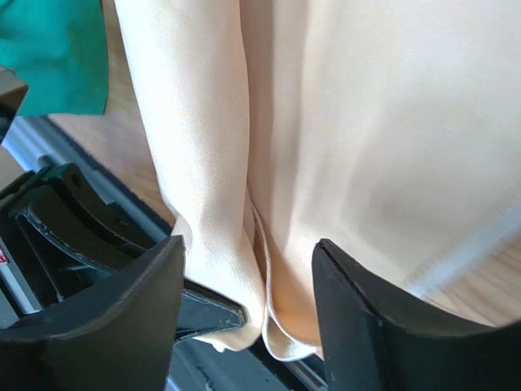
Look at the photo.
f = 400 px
- the green cloth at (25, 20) left-right relation to gripper: left
